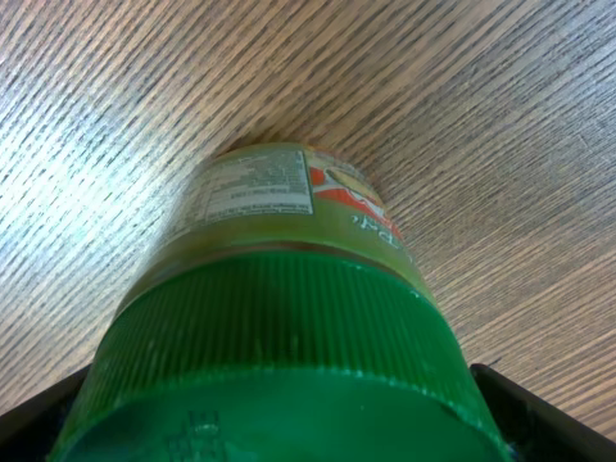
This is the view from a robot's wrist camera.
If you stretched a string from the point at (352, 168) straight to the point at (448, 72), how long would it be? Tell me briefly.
3.6 centimeters or so.
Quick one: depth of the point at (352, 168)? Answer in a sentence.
The depth is 11.7 centimeters.
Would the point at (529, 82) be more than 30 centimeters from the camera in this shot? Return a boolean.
False
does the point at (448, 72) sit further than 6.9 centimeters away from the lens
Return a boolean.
True
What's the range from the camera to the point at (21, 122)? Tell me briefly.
Roughly 11.1 centimeters from the viewpoint.
